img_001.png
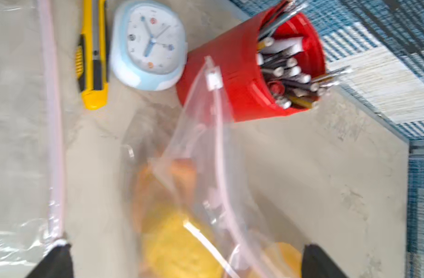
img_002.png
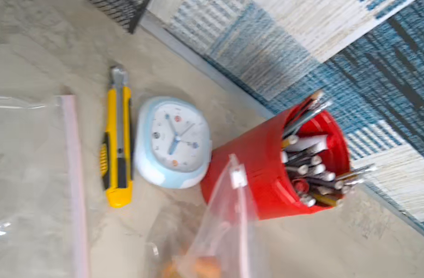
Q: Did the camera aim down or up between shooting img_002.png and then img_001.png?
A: down
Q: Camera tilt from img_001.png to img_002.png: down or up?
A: up
